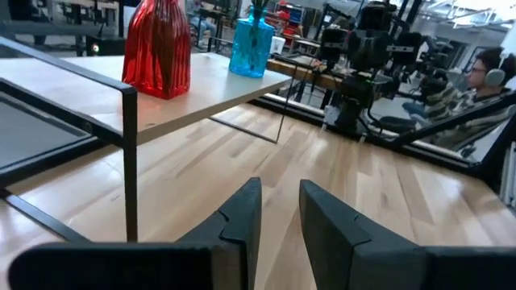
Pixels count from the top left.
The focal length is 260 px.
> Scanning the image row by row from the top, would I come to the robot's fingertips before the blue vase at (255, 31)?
no
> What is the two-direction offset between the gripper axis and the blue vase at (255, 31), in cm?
left 1.9 centimetres / up 8.7 centimetres
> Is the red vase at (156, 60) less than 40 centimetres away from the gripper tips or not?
yes
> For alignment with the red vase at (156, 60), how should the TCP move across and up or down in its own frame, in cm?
left 11.0 centimetres / up 4.8 centimetres
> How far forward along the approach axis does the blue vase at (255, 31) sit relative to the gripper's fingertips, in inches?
approximately 14.3 inches
